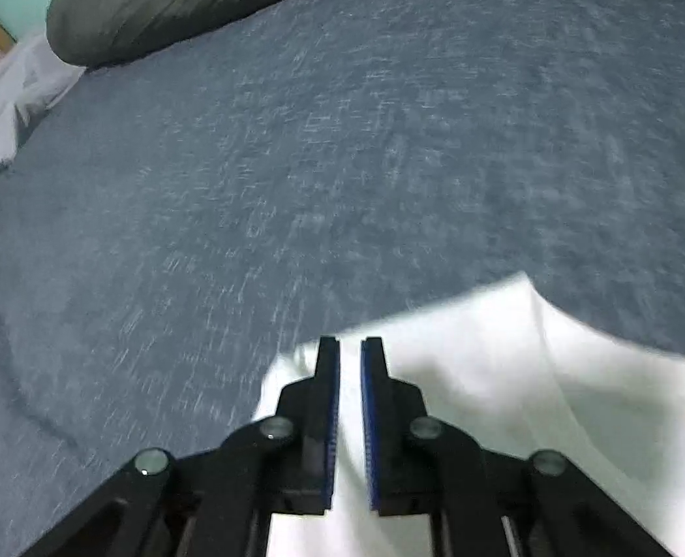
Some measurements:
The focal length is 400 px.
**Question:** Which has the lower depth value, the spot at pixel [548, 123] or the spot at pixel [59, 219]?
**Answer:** The spot at pixel [548, 123]

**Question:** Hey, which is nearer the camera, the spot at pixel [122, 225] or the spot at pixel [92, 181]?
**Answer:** The spot at pixel [122, 225]

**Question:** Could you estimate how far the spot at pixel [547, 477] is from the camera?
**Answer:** Around 6.3 cm

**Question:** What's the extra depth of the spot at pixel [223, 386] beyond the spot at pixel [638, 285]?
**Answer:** Around 4.0 cm

